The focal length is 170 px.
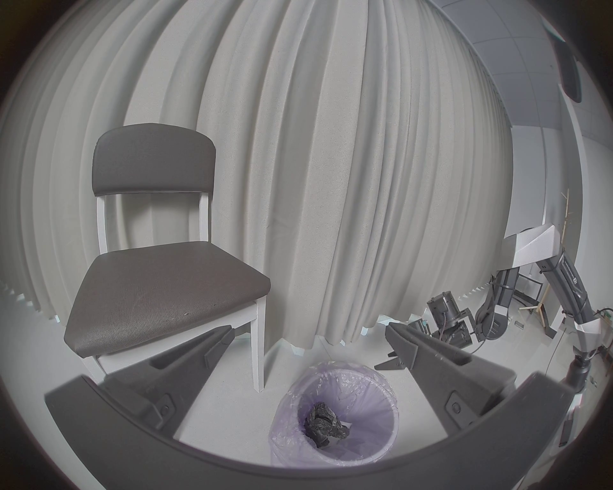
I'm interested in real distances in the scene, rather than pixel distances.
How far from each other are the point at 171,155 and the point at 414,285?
1.211m

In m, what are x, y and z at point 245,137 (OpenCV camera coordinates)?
(-0.181, -0.324, 0.420)

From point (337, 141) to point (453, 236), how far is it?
1.006 metres

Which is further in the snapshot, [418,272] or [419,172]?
[418,272]

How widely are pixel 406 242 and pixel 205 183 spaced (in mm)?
908

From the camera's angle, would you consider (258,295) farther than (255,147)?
No

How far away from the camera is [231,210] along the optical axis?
478 millimetres

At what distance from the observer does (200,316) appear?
0.689 feet

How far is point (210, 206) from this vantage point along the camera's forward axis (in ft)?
1.736

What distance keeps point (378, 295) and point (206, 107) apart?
107.5cm

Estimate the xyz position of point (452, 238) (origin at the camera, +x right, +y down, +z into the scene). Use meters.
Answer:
(0.971, -0.050, 0.869)

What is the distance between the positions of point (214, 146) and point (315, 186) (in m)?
0.367

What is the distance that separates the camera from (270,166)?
39.0 cm

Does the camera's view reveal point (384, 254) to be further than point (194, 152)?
Yes

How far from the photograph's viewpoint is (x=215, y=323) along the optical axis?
260 millimetres

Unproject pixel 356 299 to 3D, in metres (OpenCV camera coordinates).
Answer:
(0.204, 0.212, 0.627)

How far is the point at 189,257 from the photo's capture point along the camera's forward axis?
0.360 meters

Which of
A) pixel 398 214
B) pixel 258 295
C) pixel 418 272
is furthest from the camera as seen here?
pixel 418 272

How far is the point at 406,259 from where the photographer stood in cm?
79.7

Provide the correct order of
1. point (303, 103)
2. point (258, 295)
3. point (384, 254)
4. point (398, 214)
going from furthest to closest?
point (398, 214) → point (384, 254) → point (303, 103) → point (258, 295)

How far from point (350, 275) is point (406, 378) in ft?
1.775

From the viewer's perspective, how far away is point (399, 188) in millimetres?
533

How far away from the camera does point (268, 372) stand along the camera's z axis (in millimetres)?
523
